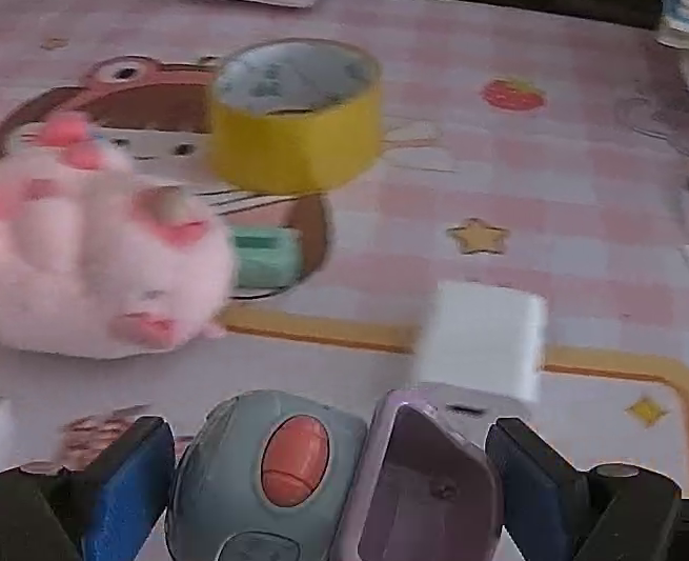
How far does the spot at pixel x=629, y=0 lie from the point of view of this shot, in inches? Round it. 22 inches
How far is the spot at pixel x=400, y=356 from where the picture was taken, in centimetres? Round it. 29 centimetres
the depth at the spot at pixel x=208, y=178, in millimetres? 373 millimetres
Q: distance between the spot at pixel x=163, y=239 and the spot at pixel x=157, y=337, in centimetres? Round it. 3 centimetres
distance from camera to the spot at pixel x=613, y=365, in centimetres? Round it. 29 centimetres
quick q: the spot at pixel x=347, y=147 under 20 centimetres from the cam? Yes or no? no
